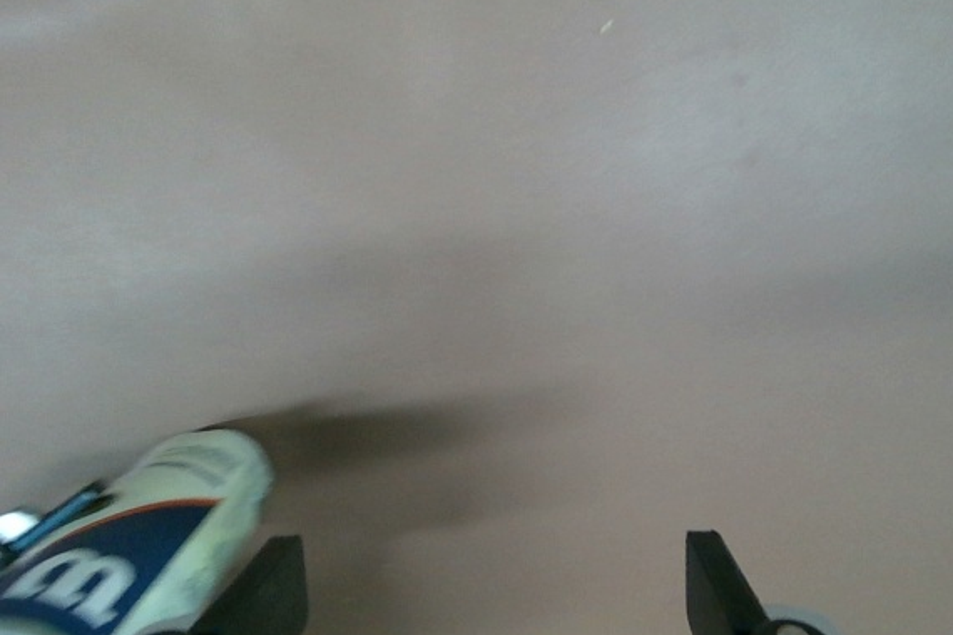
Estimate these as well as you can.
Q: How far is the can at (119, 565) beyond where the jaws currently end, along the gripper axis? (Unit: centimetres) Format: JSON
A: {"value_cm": 8.3}
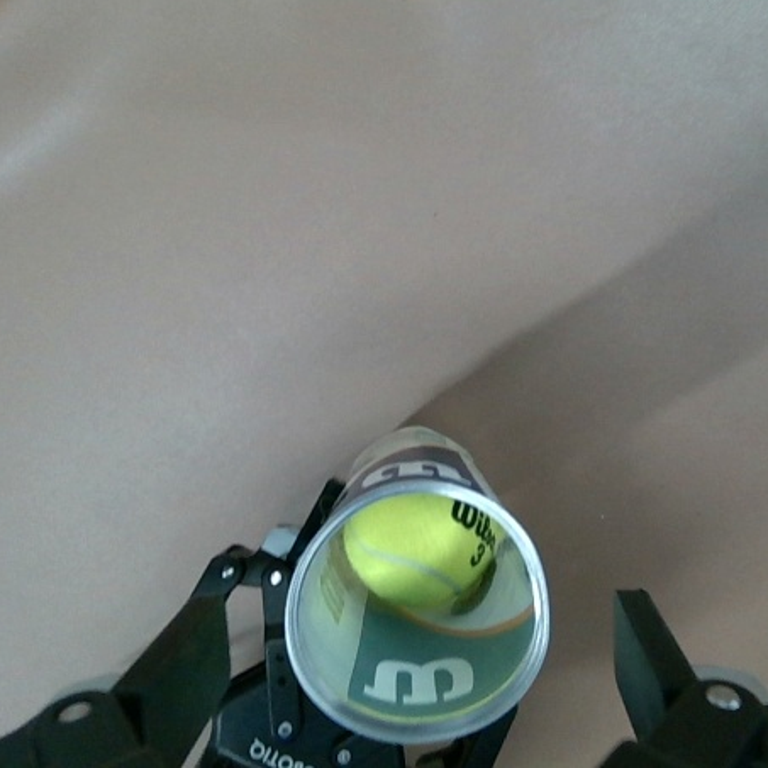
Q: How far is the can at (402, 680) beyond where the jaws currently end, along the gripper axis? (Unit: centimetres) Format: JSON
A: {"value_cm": 5.0}
